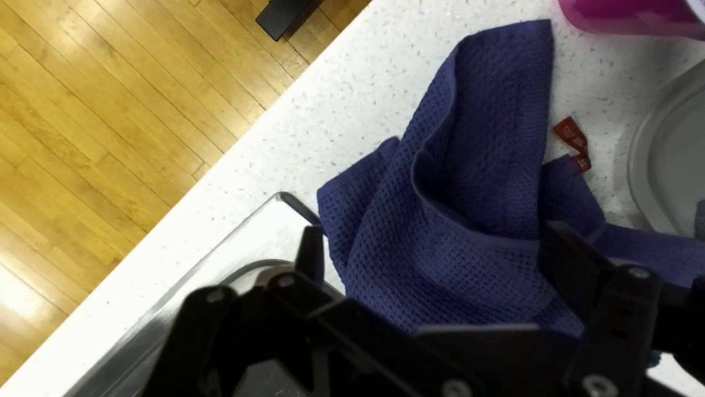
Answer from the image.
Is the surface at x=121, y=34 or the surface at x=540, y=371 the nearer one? surface at x=540, y=371
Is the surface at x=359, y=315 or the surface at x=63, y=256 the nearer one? surface at x=359, y=315
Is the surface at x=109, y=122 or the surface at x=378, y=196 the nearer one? surface at x=378, y=196
